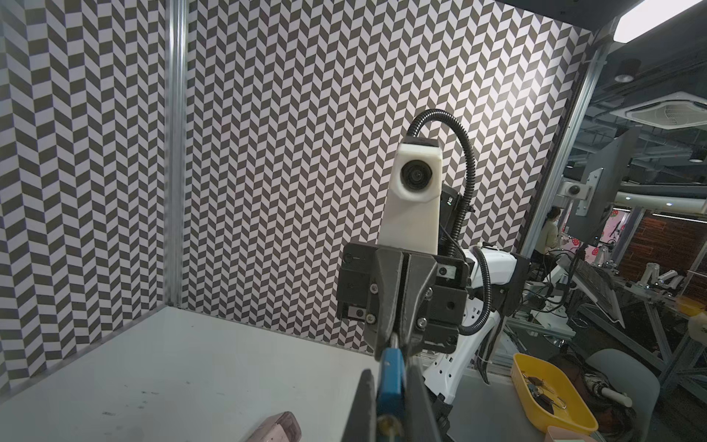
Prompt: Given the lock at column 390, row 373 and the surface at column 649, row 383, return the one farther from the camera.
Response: The surface at column 649, row 383

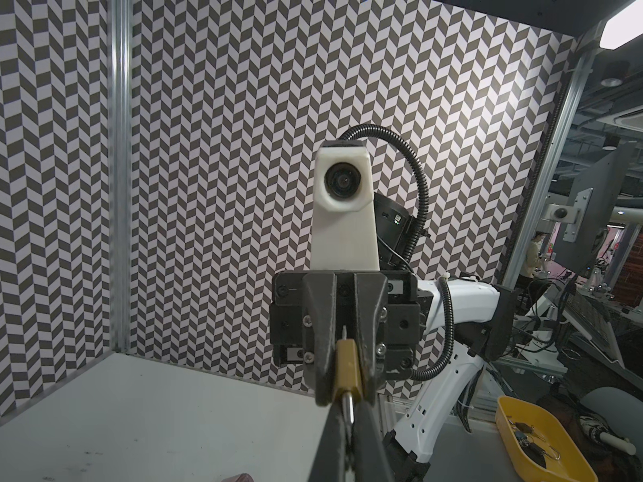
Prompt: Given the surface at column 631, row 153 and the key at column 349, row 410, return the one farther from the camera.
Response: The surface at column 631, row 153

